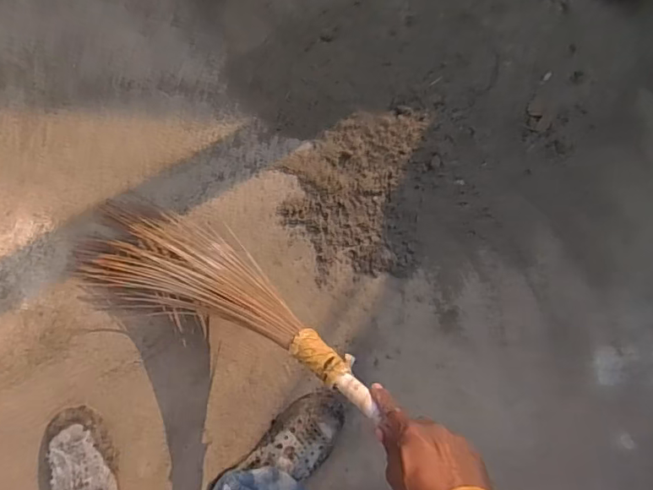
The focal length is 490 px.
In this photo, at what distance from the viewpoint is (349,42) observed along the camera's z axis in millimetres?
847

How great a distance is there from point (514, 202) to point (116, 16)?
0.785m

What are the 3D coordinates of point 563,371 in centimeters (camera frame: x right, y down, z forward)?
(45.8, 24.2, 101.8)

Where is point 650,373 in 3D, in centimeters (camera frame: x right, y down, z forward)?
(64.2, 25.3, 105.8)

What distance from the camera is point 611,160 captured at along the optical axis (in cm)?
100.0

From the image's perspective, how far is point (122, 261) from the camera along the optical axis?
2.577 ft

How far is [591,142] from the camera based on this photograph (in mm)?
967

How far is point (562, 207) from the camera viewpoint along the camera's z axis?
97.4 cm

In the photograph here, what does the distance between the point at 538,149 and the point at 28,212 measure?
0.922m

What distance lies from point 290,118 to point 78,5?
0.399 meters

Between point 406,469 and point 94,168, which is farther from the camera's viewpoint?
point 94,168

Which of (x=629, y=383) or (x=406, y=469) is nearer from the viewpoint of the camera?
(x=406, y=469)

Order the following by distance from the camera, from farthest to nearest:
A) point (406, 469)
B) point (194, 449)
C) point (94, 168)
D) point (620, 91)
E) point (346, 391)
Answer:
point (620, 91) > point (194, 449) > point (94, 168) > point (346, 391) > point (406, 469)

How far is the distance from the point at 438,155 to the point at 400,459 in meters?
0.559

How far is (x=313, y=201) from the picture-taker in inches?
33.98

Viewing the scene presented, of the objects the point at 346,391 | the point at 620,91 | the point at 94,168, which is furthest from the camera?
the point at 620,91

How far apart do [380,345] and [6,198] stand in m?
0.699

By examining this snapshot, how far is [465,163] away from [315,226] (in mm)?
305

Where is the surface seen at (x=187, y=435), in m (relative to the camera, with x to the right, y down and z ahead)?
(-0.249, 0.335, 0.875)

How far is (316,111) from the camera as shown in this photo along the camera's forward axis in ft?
2.762

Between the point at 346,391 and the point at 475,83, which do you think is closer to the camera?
the point at 346,391

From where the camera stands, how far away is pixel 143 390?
2.796ft

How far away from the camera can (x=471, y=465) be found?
0.523 meters
